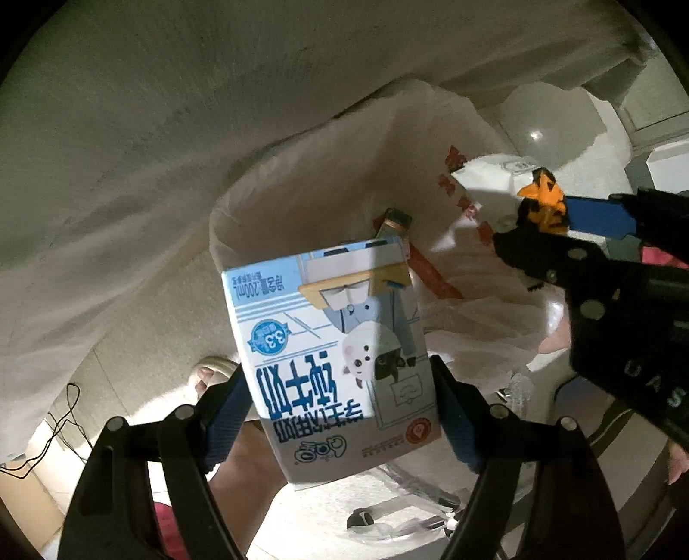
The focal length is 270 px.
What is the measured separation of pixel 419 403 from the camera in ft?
0.278

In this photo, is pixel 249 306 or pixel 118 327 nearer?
pixel 249 306

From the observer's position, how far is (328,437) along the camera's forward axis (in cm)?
7.7

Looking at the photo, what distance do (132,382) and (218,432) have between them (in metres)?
0.635

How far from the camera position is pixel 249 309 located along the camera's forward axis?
75mm

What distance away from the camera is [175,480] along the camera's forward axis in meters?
0.041

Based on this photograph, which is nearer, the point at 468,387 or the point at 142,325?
the point at 468,387

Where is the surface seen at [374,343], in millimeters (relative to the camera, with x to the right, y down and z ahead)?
(11, 17, 83)

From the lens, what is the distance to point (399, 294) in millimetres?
87

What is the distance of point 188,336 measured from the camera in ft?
1.461

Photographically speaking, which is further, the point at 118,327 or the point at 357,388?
the point at 118,327

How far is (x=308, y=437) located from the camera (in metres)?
0.076

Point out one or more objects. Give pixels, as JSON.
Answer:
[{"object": "wrapper", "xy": [508, 181]}, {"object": "slipper", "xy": [211, 371]}, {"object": "white plastic trash bag", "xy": [345, 172]}]

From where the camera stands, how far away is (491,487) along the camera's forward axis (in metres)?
0.041

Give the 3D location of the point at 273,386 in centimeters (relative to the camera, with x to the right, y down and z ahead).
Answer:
(-2.1, 2.9, 7.5)

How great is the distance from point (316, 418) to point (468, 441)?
0.159ft

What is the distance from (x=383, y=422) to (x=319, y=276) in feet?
0.175

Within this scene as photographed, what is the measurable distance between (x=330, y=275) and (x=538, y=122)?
2.081 ft
